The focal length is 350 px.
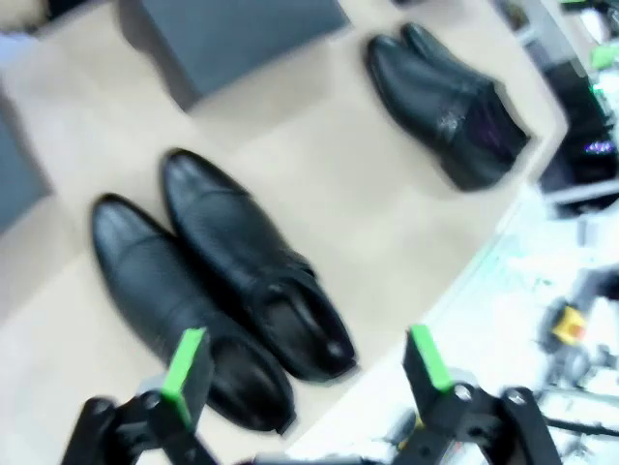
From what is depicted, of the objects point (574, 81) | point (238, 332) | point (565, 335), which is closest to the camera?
point (238, 332)

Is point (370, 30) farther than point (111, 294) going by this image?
Yes

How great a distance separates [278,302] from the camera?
277 mm

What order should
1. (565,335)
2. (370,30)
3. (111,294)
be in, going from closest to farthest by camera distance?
(111,294)
(370,30)
(565,335)

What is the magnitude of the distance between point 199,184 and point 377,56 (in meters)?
0.295

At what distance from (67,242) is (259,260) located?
204 mm

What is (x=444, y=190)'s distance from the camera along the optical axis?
1.541ft

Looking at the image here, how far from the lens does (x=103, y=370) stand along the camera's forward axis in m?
0.293

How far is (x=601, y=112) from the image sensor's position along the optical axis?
1075 mm

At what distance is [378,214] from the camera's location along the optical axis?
42.6 cm

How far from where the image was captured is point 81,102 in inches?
12.26

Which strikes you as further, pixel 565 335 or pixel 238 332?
pixel 565 335

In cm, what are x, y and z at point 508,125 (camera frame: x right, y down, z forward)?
(27.6, -15.5, 41.5)

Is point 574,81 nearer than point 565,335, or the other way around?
point 565,335

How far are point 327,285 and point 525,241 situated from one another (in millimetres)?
554

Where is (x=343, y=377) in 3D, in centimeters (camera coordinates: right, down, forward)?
(3.0, 11.9, 28.4)

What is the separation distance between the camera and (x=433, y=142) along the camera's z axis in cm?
43.4

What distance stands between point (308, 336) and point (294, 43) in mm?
297

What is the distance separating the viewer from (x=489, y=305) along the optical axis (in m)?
0.667

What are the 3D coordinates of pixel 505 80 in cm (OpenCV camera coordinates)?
(38.6, -30.8, 56.7)

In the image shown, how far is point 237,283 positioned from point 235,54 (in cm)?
22.1

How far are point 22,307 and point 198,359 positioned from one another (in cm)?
29.0

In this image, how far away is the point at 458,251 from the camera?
46.8 centimetres
